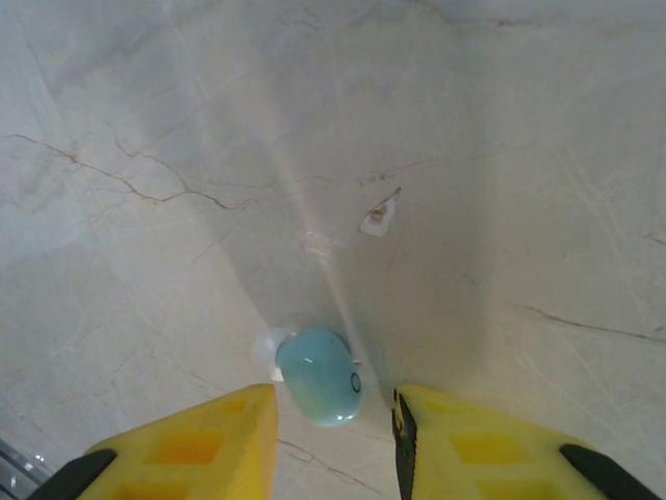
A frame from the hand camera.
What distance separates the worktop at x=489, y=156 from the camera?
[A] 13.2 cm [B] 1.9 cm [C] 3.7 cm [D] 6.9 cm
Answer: D
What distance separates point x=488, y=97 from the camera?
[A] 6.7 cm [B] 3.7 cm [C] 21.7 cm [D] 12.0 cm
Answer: A
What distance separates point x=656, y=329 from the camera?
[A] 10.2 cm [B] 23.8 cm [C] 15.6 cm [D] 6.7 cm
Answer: D
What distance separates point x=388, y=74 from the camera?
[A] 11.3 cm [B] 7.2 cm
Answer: B
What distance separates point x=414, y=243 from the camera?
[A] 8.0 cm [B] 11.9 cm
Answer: A
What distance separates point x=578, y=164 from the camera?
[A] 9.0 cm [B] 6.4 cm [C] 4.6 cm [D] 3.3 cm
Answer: B
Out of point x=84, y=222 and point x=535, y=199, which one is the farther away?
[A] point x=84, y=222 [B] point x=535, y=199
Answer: A
